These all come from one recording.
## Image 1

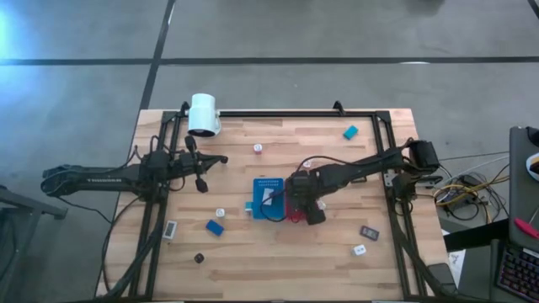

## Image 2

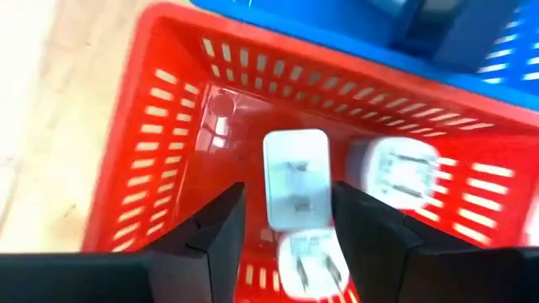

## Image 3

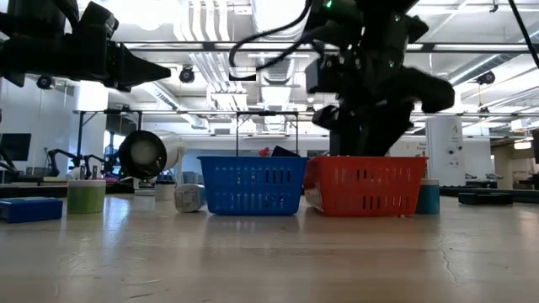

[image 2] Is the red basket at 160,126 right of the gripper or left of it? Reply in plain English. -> The answer is left.
